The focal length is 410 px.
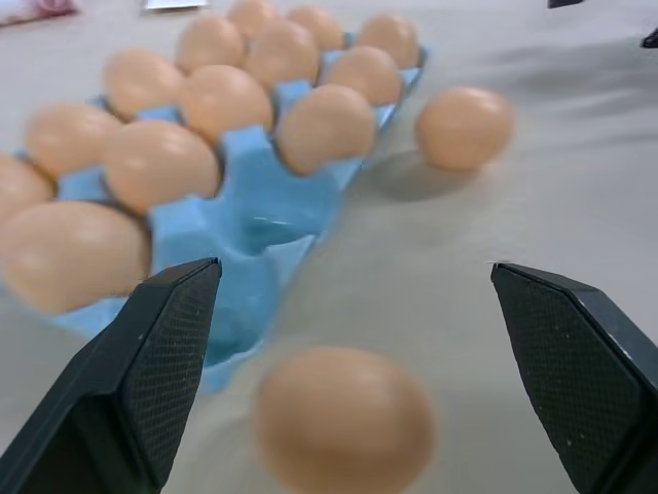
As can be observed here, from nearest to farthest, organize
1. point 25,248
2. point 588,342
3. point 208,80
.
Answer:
point 588,342 < point 25,248 < point 208,80

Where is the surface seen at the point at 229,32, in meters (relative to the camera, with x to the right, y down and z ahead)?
(-0.053, -0.116, 0.216)

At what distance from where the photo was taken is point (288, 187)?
0.171m

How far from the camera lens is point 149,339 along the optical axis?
6.3 cm

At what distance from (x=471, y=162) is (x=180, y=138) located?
128mm

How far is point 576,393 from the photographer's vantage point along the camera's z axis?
0.070 meters

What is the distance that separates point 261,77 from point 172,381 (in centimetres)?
17.4

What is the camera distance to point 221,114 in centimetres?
16.9

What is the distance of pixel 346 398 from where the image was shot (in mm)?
103

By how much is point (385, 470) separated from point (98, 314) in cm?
9.6

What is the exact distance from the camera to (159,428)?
66mm

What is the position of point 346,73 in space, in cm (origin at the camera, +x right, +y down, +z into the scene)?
(0.9, -8.5, 19.6)

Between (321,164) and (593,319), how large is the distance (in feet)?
0.409

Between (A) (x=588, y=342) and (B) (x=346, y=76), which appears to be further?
(B) (x=346, y=76)

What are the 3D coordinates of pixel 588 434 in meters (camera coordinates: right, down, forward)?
(0.043, 0.031, 0.067)

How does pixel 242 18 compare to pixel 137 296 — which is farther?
pixel 242 18

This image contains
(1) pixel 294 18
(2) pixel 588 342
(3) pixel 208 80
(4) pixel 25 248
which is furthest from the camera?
(1) pixel 294 18

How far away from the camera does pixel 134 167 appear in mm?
139

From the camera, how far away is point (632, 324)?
6.7 centimetres

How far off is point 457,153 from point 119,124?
152 mm

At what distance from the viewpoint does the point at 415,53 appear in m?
0.240

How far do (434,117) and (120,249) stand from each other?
14.5 cm

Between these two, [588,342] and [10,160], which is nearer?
[588,342]
